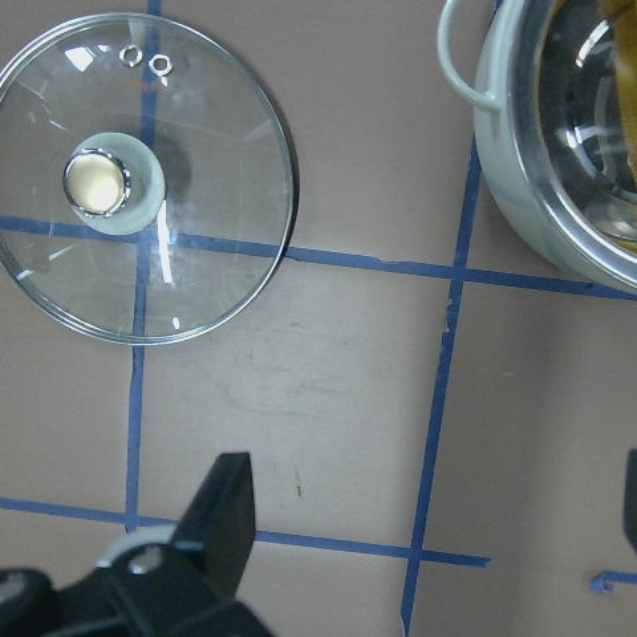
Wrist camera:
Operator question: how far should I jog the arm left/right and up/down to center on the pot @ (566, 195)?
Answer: 7.4 cm to the right; 6.6 cm up
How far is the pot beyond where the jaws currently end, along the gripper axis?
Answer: 18.3 cm
